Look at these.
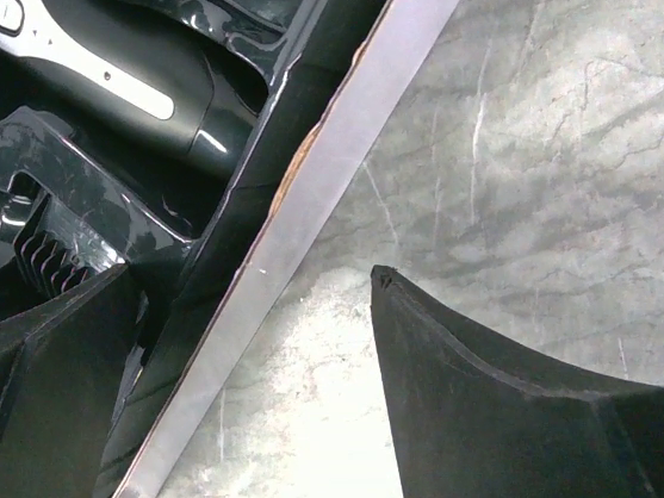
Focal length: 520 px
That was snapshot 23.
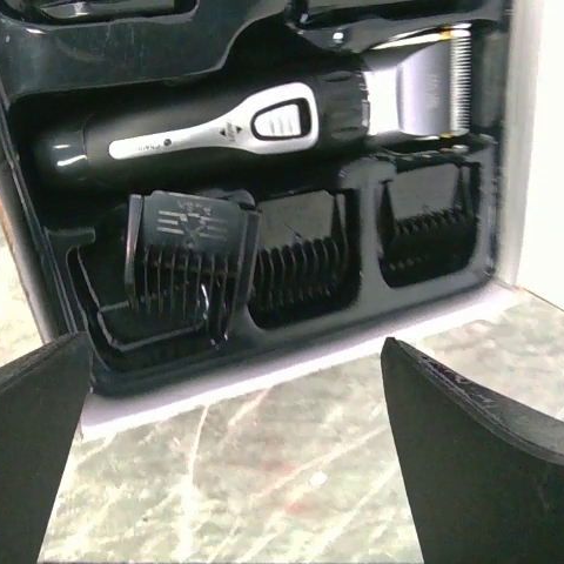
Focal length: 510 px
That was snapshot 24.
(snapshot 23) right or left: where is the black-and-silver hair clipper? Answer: Left.
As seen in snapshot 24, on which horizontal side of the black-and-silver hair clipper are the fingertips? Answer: Left.
